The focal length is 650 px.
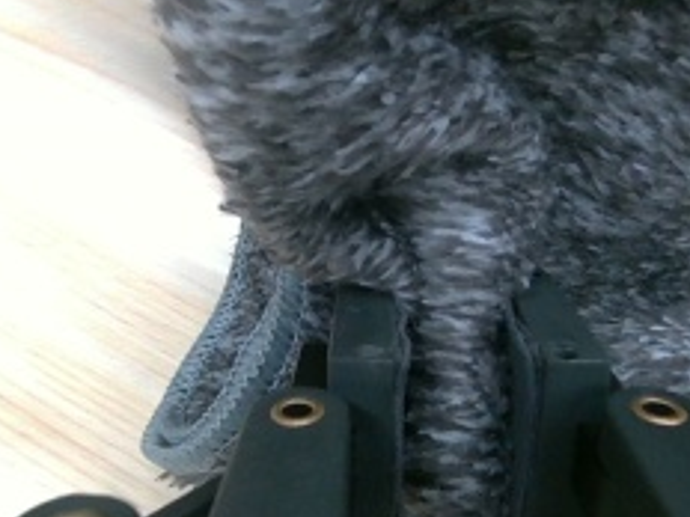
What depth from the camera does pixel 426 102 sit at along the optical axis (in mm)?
79

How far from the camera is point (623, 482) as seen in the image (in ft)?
0.203

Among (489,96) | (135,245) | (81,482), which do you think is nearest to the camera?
(489,96)

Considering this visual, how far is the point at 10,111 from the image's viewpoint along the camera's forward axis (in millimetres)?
172

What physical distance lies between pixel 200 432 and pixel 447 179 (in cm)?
5.2

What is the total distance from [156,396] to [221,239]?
40mm

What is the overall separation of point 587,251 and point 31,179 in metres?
0.133

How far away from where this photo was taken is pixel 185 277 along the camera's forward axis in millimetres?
151

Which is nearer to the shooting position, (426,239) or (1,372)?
(426,239)

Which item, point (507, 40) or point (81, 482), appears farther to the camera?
point (81, 482)

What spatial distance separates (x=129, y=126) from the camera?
171 mm

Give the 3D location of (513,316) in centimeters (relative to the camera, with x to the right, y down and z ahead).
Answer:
(2.2, 0.8, 8.5)

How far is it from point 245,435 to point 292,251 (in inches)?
1.14

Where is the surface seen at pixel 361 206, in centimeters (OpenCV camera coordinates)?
(0.2, -0.7, 8.7)

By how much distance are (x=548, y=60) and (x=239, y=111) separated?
0.129ft

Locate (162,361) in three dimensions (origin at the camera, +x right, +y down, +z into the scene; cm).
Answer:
(-3.9, 2.2, 14.1)

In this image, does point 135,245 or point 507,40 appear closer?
point 507,40

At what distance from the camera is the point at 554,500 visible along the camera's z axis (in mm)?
76

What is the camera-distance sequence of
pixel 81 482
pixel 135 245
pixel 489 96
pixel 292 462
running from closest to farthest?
pixel 292 462 → pixel 489 96 → pixel 81 482 → pixel 135 245

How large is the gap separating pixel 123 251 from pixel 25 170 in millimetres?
35

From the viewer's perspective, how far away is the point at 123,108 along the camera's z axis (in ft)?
0.570

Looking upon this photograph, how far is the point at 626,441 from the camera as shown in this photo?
6.3 cm

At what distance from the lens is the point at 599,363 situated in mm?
72
